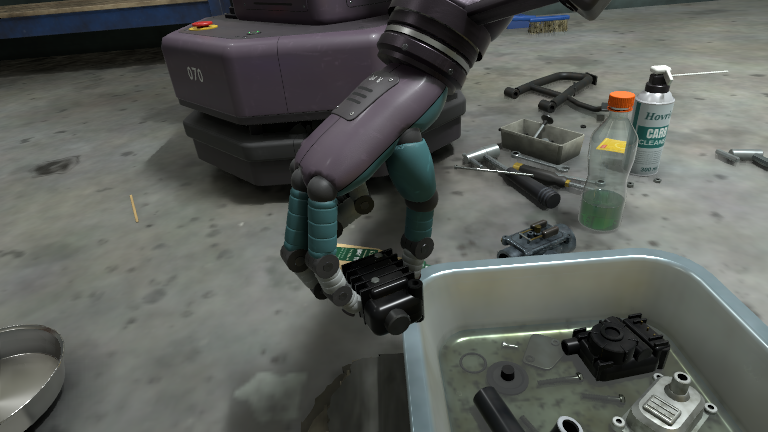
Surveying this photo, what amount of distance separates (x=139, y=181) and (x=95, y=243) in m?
0.221

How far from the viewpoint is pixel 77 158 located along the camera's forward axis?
3.347 ft

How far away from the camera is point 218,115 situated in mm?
728

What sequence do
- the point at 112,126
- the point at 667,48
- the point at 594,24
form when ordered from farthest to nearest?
the point at 594,24 > the point at 667,48 > the point at 112,126

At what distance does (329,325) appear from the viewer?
507 mm

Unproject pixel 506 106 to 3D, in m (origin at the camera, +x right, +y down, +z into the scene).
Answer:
(0.294, -0.263, 1.113)

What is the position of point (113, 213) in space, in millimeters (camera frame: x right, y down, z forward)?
(-454, -4, 778)

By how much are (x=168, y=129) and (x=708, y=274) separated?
3.749 ft

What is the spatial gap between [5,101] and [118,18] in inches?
18.79

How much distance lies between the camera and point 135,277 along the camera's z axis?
0.613 meters

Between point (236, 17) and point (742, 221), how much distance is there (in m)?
0.880

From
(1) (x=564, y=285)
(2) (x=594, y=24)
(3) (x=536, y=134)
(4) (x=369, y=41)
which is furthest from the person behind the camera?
(2) (x=594, y=24)

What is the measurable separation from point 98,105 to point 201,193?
858 mm

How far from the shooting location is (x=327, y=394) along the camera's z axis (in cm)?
41.9

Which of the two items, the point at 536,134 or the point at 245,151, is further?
the point at 536,134

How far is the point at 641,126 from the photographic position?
2.353 ft

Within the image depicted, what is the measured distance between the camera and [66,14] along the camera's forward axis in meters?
1.700

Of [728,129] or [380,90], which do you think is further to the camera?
[728,129]

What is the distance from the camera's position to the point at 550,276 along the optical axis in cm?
43.0

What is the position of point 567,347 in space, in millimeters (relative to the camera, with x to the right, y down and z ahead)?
(160, 114, 403)

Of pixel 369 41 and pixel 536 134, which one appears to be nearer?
pixel 369 41

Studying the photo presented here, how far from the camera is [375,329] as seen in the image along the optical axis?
29.4 centimetres

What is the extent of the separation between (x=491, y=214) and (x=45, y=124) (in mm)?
1264
